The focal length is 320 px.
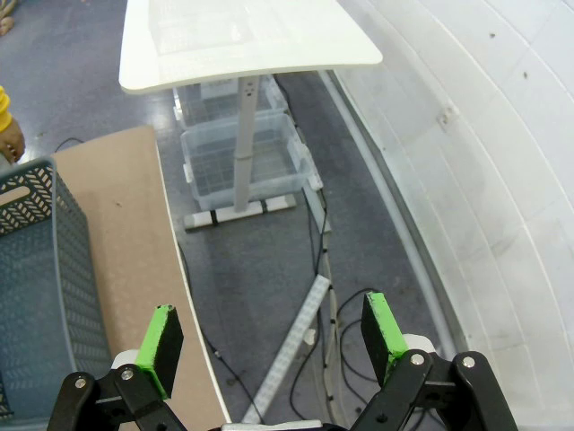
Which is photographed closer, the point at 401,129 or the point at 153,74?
the point at 153,74

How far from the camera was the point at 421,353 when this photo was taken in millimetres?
93

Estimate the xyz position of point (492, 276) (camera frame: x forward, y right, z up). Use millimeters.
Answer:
(1031, 760, -191)

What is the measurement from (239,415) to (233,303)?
0.455 meters

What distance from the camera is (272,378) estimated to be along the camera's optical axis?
3.802 feet

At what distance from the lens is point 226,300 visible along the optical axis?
127.7cm

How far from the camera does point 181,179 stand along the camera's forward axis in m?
1.465

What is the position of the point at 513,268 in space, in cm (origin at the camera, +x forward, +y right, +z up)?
(92.4, 77.6, -14.9)

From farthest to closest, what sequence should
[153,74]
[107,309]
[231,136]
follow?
1. [231,136]
2. [153,74]
3. [107,309]

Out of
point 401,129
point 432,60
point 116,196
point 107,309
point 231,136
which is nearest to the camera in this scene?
point 107,309

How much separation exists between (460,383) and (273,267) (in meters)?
1.290

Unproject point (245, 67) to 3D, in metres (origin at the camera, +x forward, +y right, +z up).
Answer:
(0.590, -0.083, 0.308)

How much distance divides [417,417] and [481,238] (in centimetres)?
80.3

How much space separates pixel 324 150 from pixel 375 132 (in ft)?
0.933

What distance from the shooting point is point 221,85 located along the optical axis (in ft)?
5.364

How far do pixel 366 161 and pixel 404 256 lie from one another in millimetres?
531

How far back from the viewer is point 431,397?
0.297 ft

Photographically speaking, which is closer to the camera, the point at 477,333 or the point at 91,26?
the point at 477,333

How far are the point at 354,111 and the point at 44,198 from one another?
5.375ft

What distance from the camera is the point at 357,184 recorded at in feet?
5.184

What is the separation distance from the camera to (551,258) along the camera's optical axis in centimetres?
75.8

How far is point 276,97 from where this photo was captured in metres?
1.580
